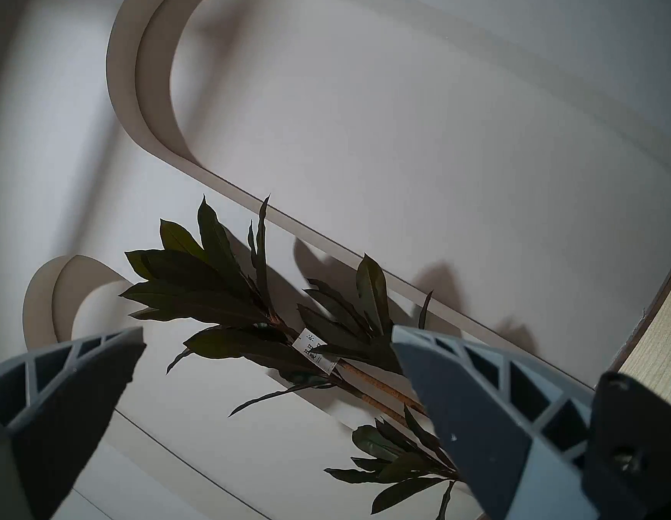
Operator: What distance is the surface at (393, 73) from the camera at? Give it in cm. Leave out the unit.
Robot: 122.7
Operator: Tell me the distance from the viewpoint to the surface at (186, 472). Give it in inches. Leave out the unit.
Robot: 64.8
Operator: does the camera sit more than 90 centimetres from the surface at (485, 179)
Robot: yes
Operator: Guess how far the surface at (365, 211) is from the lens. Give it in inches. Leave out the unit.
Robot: 52.7
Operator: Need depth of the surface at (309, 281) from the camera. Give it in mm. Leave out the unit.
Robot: 1108
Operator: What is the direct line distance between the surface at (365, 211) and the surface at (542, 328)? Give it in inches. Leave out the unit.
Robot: 28.9
